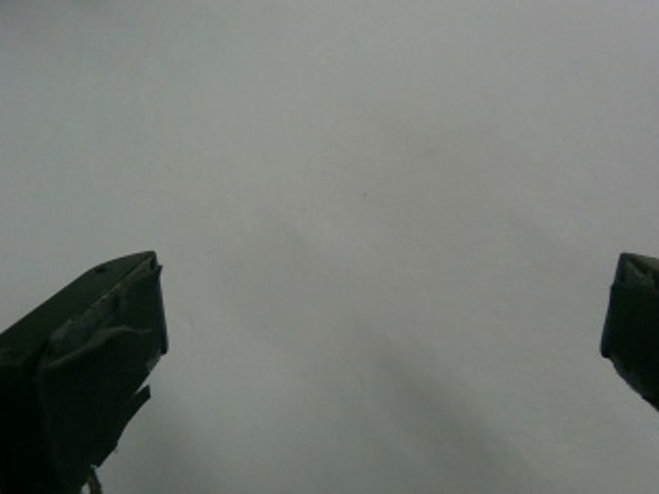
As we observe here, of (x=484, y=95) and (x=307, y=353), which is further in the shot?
(x=484, y=95)

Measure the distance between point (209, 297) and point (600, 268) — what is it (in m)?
0.154

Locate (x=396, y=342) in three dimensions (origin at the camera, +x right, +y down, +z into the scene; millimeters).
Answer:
(25, 35, 165)

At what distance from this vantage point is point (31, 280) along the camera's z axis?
0.615ft

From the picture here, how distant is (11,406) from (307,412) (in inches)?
4.36

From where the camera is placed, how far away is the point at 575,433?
14.6 centimetres

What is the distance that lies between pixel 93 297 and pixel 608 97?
0.770 ft

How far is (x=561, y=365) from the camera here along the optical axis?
0.156 m

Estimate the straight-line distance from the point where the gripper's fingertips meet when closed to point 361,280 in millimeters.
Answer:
65

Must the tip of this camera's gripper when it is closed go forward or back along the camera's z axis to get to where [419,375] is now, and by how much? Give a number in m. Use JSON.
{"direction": "forward", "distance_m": 0.046}

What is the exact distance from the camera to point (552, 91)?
215 mm

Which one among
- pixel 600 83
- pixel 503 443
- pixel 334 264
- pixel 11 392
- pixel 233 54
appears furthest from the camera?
pixel 233 54

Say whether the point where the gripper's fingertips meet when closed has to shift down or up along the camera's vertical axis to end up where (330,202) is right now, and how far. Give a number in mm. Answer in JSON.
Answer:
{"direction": "up", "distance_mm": 26}

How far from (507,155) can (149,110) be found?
0.578 ft

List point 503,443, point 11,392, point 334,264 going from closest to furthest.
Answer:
1. point 11,392
2. point 503,443
3. point 334,264

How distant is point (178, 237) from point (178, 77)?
0.323ft

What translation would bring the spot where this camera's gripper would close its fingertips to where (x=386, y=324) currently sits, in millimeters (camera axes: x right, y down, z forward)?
(10, 23, 56)

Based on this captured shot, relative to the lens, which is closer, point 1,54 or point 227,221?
point 227,221

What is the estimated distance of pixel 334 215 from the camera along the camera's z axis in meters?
0.192

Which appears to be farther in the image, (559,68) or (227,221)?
(559,68)

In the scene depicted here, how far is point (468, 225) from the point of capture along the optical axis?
185mm

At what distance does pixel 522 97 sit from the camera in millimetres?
214

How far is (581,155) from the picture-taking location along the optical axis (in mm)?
197

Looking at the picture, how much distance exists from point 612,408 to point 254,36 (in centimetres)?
24.2

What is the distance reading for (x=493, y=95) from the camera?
216 mm

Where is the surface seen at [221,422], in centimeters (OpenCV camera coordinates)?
(-3.8, 6.1, 15.6)

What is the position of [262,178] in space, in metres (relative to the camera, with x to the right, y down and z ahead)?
(-0.030, -0.031, 0.203)
